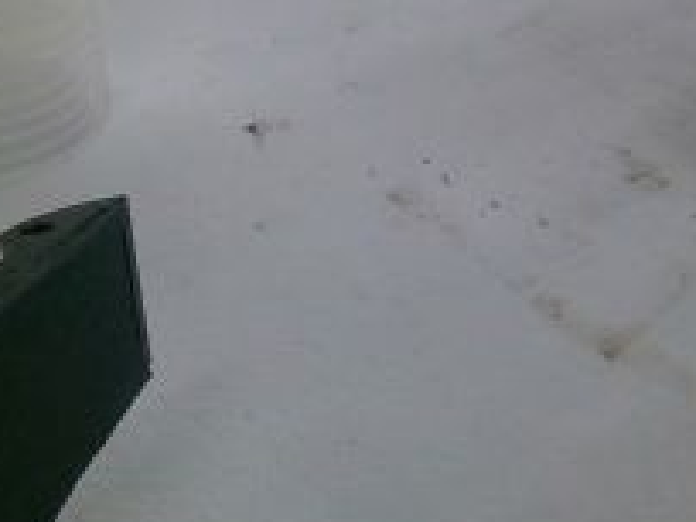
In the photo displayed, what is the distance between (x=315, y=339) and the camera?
16.4 centimetres

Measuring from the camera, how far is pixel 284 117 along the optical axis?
226mm

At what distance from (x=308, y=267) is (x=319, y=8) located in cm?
14.4

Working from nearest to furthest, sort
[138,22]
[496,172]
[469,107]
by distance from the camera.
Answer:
[496,172], [469,107], [138,22]

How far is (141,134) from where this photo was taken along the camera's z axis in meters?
0.216

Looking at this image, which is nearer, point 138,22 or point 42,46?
point 42,46

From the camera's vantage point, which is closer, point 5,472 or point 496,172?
point 5,472

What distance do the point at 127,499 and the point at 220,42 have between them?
0.558ft

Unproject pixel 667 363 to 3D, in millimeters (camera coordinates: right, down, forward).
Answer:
(73, 23, 163)

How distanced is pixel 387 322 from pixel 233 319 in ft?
0.111

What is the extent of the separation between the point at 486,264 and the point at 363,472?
0.216 ft

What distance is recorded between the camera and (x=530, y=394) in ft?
0.509

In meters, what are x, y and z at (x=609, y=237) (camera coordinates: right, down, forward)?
(0.070, -0.006, 0.193)

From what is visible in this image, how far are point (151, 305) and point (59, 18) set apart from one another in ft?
0.262

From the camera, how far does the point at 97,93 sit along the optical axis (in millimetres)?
215

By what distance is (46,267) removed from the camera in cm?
7.6

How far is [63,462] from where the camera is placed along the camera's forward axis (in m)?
0.078

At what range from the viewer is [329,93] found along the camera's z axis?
0.781 feet

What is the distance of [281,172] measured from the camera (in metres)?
0.206

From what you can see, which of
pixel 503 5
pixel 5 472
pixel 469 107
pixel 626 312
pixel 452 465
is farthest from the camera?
pixel 503 5

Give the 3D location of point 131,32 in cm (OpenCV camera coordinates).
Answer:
(-7.4, -7.9, 25.9)

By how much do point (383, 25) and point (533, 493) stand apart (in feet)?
0.637

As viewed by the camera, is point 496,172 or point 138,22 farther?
point 138,22
